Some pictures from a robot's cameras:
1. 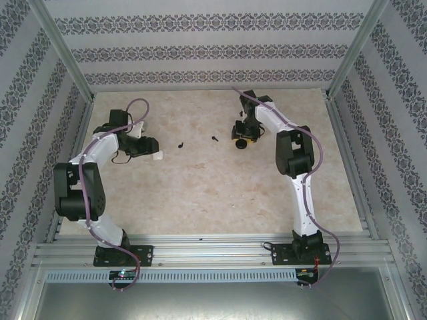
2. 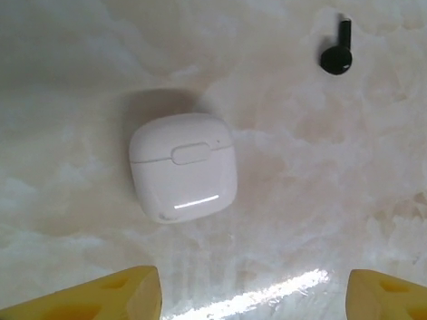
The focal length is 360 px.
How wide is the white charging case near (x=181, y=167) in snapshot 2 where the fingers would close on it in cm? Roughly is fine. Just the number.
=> 4
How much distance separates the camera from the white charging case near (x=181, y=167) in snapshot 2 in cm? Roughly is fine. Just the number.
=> 15
